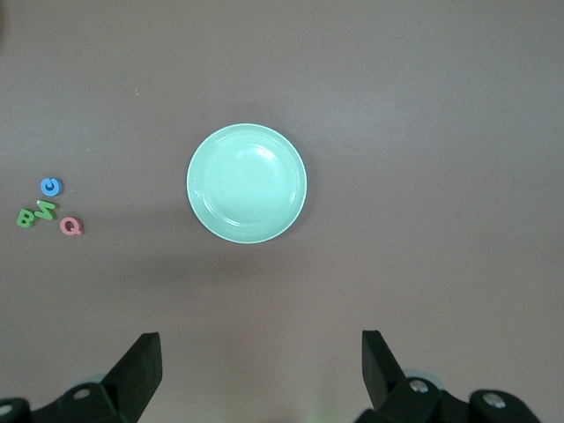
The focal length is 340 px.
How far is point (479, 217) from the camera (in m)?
0.593
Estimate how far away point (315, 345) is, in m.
0.633
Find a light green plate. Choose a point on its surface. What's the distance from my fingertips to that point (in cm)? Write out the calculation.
Where the fingertips would meet: at (261, 337), depth ≈ 16.4 cm
Light green plate: at (245, 181), depth ≈ 58.0 cm
Forward = object depth − fingertip depth = 58.0 − 16.4 = 41.6 cm
Right of the fingertips ≈ -5.5 cm
Down from the fingertips ≈ -11.4 cm
Total distance = √(forward² + right² + down²) = √(41.6² + (-5.5)² + (-11.4)²) = 43.5 cm
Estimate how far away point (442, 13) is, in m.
0.539
